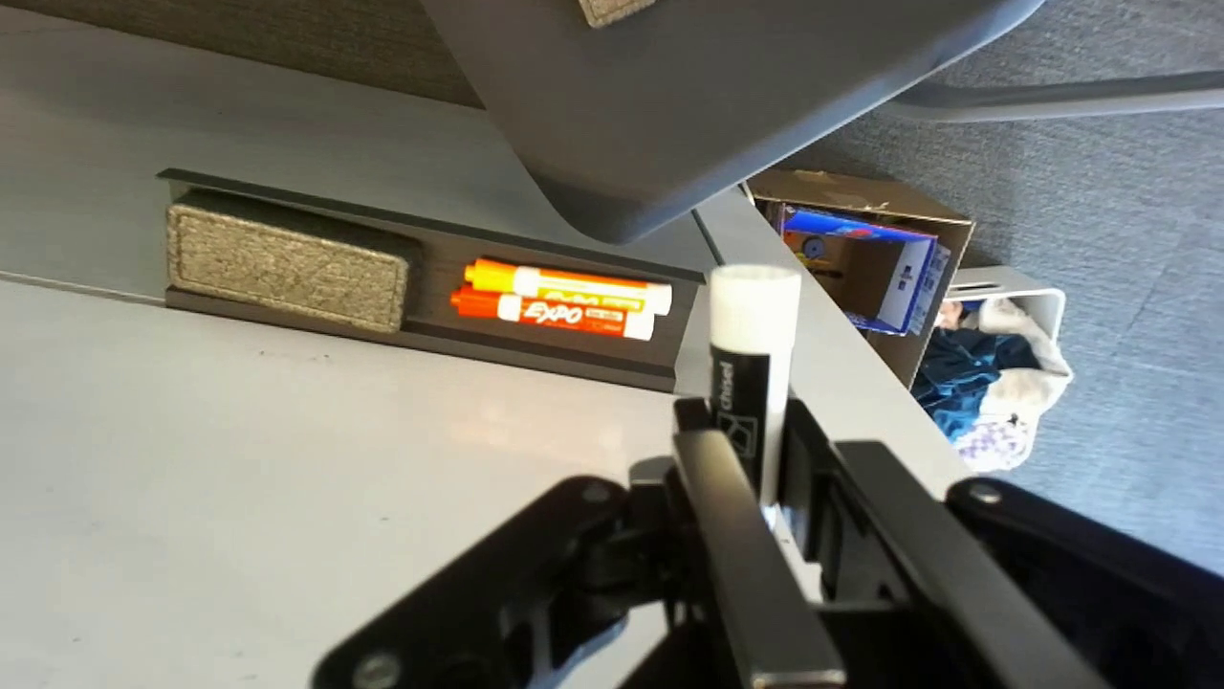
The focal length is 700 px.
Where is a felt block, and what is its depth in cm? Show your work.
Location: (287, 262)
Edges: (166, 235), (412, 285)
Size in the image = sqrt((412 - 166)^2 + (285 - 235)^2) = 251 px
Physical size ≈ 13.1 cm
Depth = focal length * physical size / size in the image = 700 * 13.1 / 251 = 36.5 cm
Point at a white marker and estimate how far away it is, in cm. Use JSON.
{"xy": [750, 374], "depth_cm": 14.5}
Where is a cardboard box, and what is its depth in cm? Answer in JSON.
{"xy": [846, 188], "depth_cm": 121.8}
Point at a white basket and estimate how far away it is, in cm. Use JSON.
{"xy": [1014, 277], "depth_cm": 138.9}
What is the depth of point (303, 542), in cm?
27.6
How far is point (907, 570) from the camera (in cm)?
9.8
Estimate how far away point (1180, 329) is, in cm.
153.4
